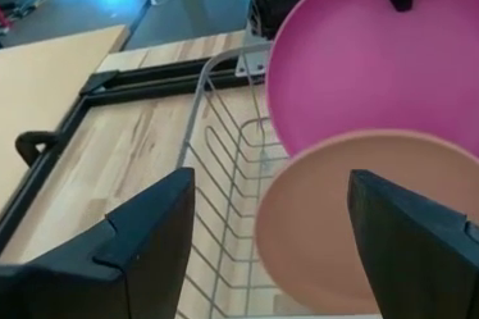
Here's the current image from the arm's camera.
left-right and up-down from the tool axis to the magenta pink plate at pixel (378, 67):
right 11.1cm, down 2.6cm
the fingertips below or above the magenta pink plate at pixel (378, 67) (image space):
below
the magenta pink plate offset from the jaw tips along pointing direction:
25.3cm
